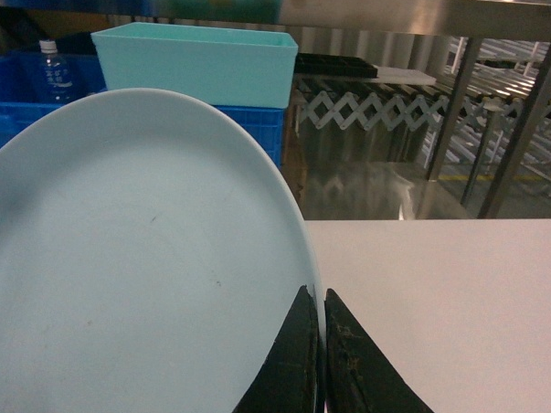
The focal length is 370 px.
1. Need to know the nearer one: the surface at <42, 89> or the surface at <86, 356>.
The surface at <86, 356> is the nearer one.
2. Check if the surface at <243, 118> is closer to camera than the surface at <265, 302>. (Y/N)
N
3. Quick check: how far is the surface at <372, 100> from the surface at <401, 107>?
Roughly 150 millimeters.
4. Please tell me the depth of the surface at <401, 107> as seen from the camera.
About 1655 millimeters from the camera.
